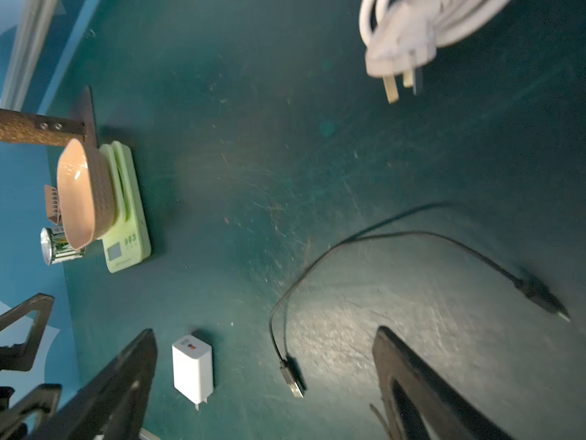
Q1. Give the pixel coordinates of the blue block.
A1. There isn't a blue block in this view.

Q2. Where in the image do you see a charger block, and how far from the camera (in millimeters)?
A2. <193, 368>, 291 mm

